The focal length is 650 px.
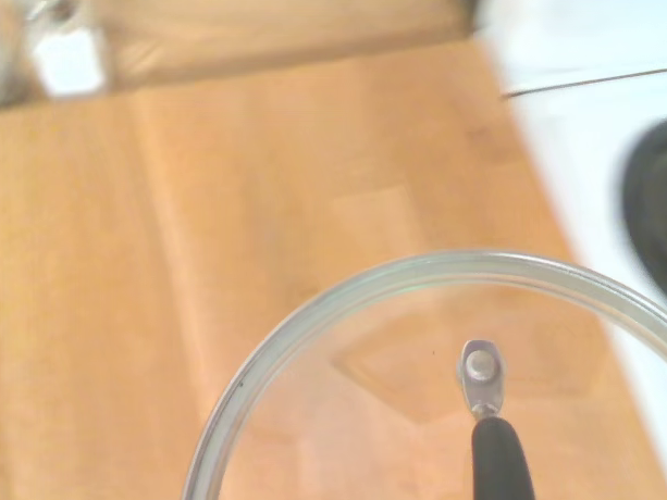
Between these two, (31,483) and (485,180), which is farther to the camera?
(485,180)

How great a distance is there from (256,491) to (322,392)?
0.067 metres

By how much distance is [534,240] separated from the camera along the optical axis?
1.491 ft

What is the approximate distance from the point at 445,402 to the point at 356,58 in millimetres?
268

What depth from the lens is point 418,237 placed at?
1.470ft

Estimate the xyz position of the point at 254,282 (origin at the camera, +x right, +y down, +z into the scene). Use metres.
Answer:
(-0.052, 0.021, 0.426)

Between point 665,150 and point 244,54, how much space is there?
326 millimetres

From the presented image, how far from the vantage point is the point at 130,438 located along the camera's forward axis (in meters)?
0.383

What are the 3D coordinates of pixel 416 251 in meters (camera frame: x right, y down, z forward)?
(0.056, 0.001, 0.443)

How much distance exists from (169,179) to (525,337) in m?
0.259

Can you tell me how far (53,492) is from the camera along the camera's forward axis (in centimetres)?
36.9

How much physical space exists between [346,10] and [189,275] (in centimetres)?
25.0

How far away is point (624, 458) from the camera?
0.385 m

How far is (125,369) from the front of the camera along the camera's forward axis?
398 millimetres

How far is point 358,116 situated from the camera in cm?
48.3

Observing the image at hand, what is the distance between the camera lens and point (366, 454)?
0.382 meters

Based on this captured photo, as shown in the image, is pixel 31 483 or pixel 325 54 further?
pixel 325 54

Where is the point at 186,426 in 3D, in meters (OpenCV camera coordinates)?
(-0.087, 0.105, 0.388)

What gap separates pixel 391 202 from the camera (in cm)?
45.7

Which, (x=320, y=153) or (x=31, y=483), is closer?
(x=31, y=483)

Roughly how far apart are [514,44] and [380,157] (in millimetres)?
157
